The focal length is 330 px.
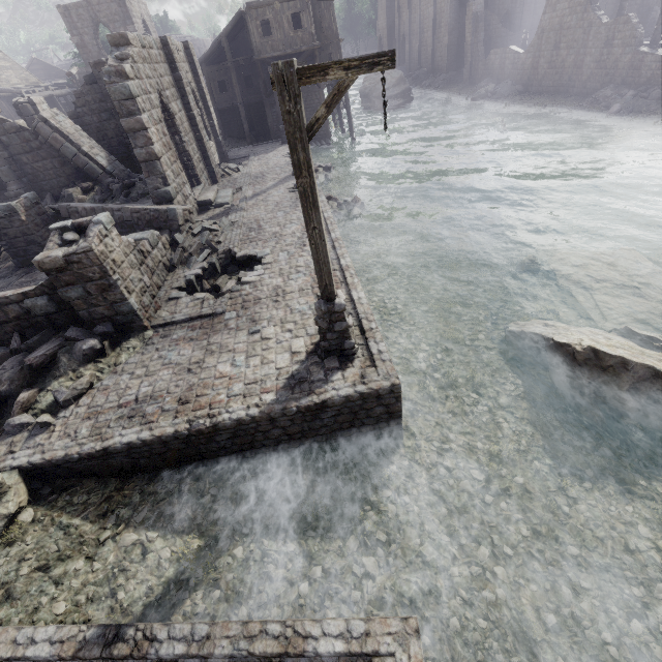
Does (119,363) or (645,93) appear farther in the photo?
(645,93)

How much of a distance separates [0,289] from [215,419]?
10499mm

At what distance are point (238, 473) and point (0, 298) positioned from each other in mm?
7143

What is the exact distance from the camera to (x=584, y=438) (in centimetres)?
673

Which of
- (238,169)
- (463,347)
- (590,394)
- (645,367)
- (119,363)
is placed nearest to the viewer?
(645,367)

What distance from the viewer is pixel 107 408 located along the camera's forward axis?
6.80 m

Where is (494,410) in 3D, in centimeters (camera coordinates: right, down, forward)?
(369, 178, 745)

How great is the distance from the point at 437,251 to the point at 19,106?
85.8ft

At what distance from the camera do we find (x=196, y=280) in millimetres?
10891

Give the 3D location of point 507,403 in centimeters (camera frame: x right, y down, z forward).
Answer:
(402, 166, 755)

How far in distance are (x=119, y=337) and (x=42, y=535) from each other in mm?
4225

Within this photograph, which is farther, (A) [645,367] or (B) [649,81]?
(B) [649,81]

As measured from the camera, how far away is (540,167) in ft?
64.4

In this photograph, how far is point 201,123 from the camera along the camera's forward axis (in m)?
18.5

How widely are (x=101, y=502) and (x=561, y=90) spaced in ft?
133

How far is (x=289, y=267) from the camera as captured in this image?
10227 millimetres

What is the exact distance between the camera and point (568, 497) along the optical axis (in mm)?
5949

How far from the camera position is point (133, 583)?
513 cm

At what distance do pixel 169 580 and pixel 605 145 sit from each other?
1130 inches

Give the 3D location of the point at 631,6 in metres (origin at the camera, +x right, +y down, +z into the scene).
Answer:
(27.52, -29.70, 30.31)

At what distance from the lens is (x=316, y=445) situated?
6762 millimetres

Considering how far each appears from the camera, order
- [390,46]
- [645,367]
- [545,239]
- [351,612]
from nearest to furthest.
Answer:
1. [351,612]
2. [645,367]
3. [545,239]
4. [390,46]

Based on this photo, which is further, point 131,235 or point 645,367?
point 131,235
